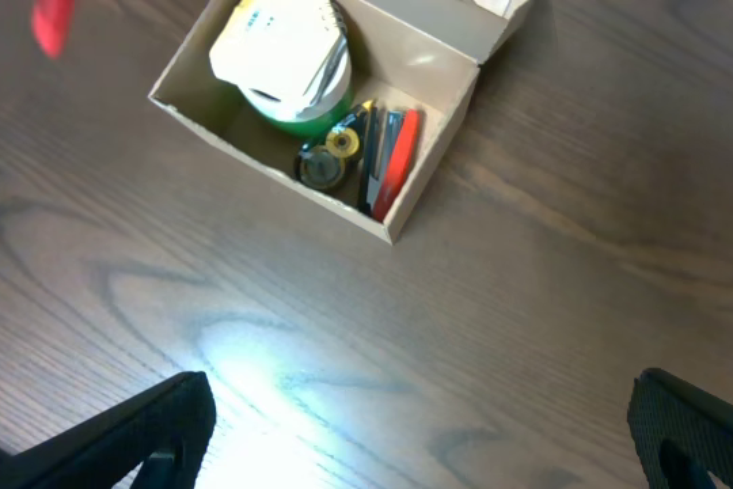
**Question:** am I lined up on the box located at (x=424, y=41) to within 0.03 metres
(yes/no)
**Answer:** No.

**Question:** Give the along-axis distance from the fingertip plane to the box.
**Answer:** 0.279 metres.

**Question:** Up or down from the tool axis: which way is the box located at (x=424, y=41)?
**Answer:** Up.

